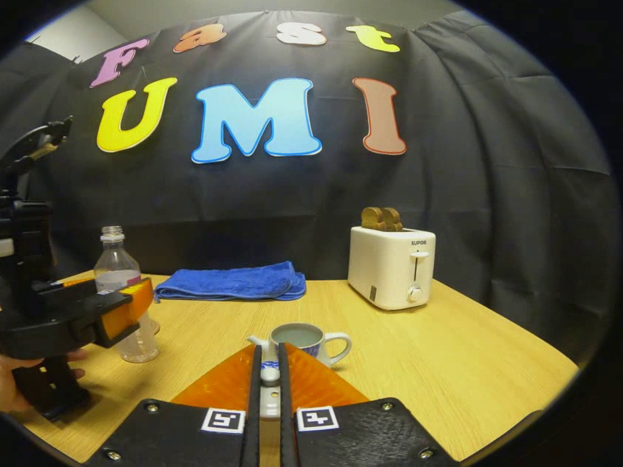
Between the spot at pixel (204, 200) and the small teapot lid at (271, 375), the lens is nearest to the small teapot lid at (271, 375).
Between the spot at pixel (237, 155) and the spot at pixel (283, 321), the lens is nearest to the spot at pixel (283, 321).
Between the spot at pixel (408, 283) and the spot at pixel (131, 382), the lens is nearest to the spot at pixel (131, 382).
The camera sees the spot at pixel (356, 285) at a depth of 533 millimeters.
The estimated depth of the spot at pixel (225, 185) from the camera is 576 millimeters.
